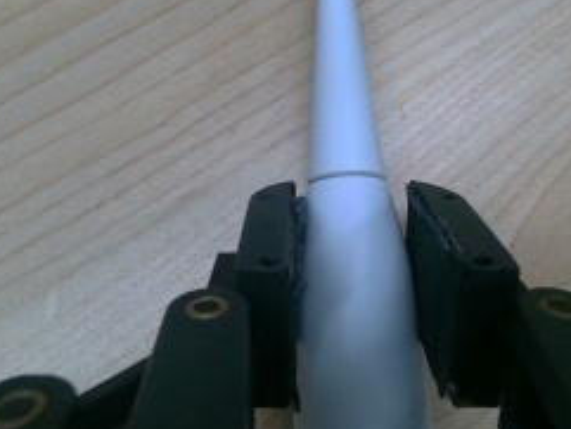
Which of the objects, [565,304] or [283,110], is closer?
[565,304]

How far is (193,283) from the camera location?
11.3cm

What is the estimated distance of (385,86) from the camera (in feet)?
0.400

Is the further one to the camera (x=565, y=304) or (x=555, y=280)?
(x=555, y=280)

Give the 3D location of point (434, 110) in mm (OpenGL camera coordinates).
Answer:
(35, 25, -120)

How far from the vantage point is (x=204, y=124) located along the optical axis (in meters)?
0.121

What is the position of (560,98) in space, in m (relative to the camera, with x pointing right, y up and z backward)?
(0.066, 0.028, -0.120)

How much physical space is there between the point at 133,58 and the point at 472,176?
8.6 centimetres

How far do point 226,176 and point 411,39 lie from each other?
0.057m

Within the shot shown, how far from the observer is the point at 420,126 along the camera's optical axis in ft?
0.392

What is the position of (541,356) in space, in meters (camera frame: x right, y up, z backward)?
(0.031, -0.017, -0.061)

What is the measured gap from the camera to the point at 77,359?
0.362 ft

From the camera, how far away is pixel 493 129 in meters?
0.119

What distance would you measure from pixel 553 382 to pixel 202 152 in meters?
0.086

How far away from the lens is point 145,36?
0.127m

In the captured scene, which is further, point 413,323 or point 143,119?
point 143,119

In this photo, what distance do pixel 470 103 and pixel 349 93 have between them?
0.042 metres

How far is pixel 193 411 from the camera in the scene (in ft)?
0.179

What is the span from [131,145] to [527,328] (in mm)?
92

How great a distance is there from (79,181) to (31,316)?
0.031 m

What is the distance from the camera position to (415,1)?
0.127m
